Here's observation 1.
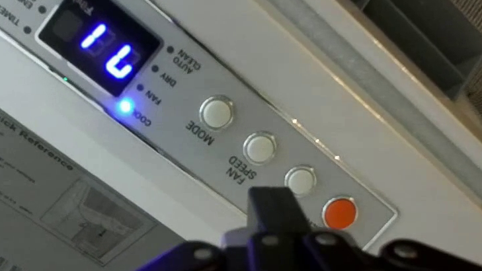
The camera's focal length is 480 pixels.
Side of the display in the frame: left.
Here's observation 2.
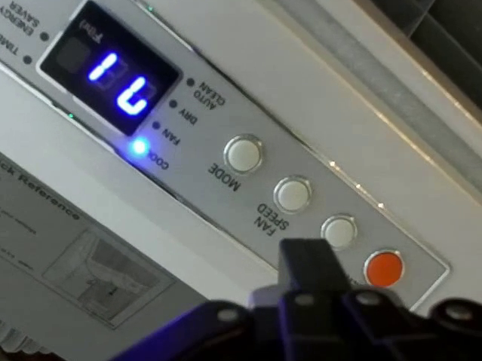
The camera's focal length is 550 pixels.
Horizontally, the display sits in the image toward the left.
